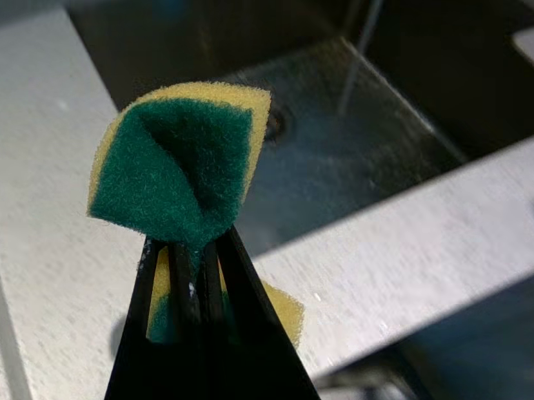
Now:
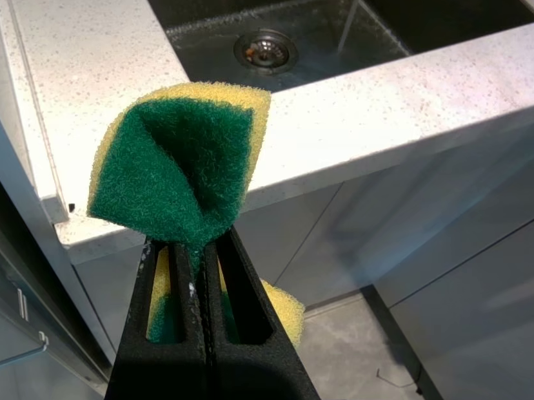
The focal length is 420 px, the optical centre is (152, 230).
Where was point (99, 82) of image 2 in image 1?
[73, 251]
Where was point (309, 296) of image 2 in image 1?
hidden
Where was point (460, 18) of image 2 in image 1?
[474, 83]
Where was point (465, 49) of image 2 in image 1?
[504, 162]
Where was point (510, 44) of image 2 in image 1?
out of view
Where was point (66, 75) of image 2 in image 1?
[31, 243]
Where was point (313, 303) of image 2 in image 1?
hidden
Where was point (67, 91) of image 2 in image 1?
[34, 268]
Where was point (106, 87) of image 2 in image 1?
[81, 257]
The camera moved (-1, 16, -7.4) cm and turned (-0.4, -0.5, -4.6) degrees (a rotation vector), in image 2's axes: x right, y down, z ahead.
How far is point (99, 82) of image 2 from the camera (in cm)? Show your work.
In image 1: (73, 251)
Lens distortion: small
Without the rotation = (73, 251) rotated by (0.4, 0.5, 4.6) degrees = (75, 242)
Disparity in y = 242 - 82 = 160 px
Pixels from centre = 242 - 230 = 12 px
Depth = (focal length × move down - pixels from centre × move ahead) / disparity = (420 × 16 - 12 × (-7.4)) / 160 = (6720 - (-88.8)) / 160 = 6808.8 / 160 = 42.6 cm
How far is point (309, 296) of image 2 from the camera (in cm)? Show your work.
In image 1: hidden, so can't triangulate
Depth by eye ≈ 95.2 cm
